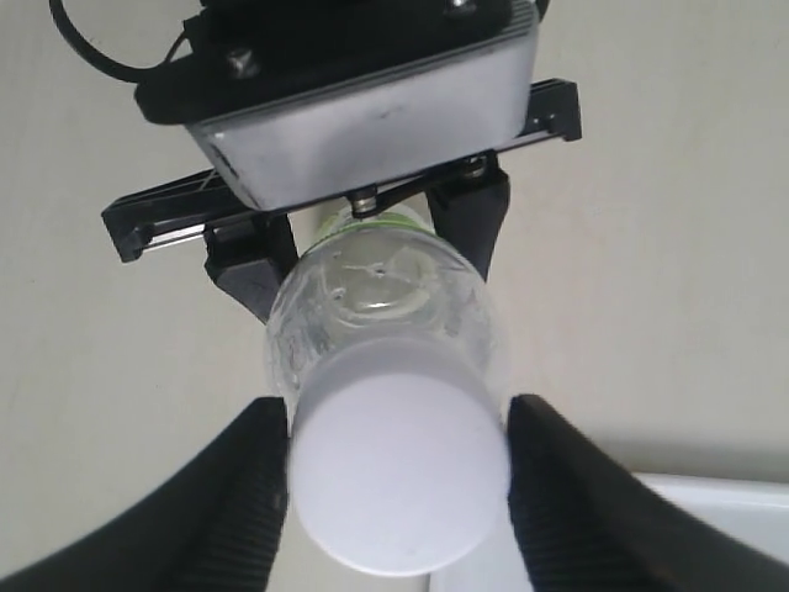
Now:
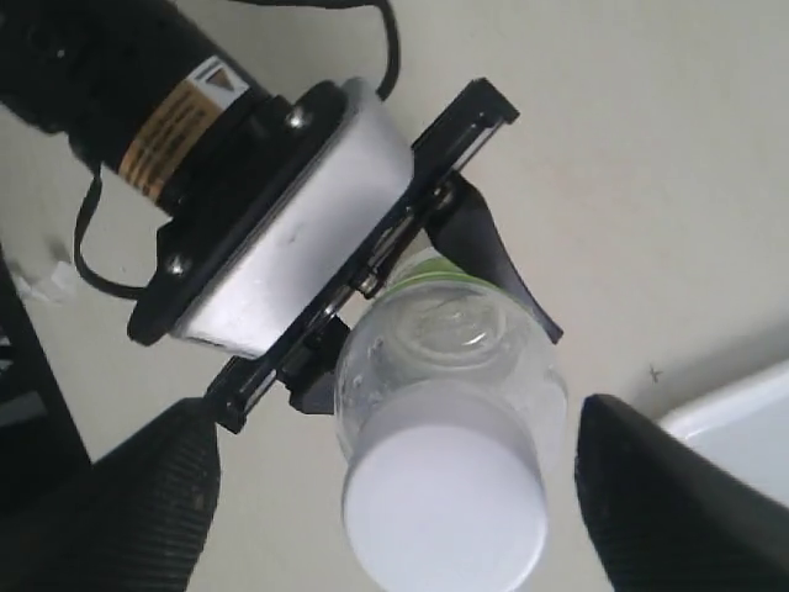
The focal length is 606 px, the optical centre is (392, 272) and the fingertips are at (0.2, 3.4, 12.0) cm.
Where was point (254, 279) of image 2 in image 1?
[319, 131]
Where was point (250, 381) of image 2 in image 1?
[171, 221]
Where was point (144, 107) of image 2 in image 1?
out of view
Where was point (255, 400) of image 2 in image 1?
[163, 241]
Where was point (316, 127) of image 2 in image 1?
[473, 20]
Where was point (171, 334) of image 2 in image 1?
[190, 129]
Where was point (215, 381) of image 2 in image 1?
[135, 197]
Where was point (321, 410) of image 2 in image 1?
[230, 291]
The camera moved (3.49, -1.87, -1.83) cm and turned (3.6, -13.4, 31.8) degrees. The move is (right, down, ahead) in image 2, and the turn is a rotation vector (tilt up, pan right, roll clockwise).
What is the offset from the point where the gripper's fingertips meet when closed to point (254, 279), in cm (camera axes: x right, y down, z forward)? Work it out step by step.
Same point in image 1: (319, 131)
Lens distortion: small
With the camera's turn undone = (319, 131) rotated by (-3.6, 13.4, -31.8) degrees = (402, 191)
Disparity in x = 402 - 254 = 148 px
Pixels from centre = 402 - 392 = 10 px
Depth = (focal length * move right - pixels from centre * move ahead) / disparity = (606 * 3.49 - 10 * (-1.83)) / 148 = (2114.94 - (-18.3)) / 148 = 2133.24 / 148 = 14.4 cm
Right of the camera = (x - centre x) * depth / focal length = (254 - 392) * 14.4 / 606 = -3.3 cm
Down from the camera = (y - centre y) * depth / focal length = (279 - 272) * 14.4 / 606 = 0.2 cm
From the fingertips = (right, down, depth) - fingertips = (-3.3, 0.2, 14.4) - (0.2, 3.4, 12.0) = (-3.5, -3.2, 2.4) cm
Would the fingertips close on that exact spot? no
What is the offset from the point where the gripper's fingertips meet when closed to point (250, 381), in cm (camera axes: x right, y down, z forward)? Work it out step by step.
Same point in image 1: (171, 221)
Lens distortion: small
With the camera's turn undone = (171, 221) rotated by (-3.6, 13.4, -31.8) degrees = (331, 339)
Disparity in x = 331 - 250 = 81 px
Pixels from centre = 331 - 392 = -61 px
Depth = (focal length * move right - pixels from centre * move ahead) / disparity = (606 * 3.49 - (-61) * (-1.83)) / 81 = (2114.94 - 111.63) / 81 = 2003.31 / 81 = 24.7 cm
Right of the camera = (x - centre x) * depth / focal length = (250 - 392) * 24.7 / 606 = -5.8 cm
Down from the camera = (y - centre y) * depth / focal length = (381 - 272) * 24.7 / 606 = 4.4 cm
From the fingertips = (right, down, depth) - fingertips = (-5.8, 4.4, 24.7) - (0.2, 3.4, 12.0) = (-6.0, 1.0, 12.7) cm
Would the fingertips close on that exact spot? no
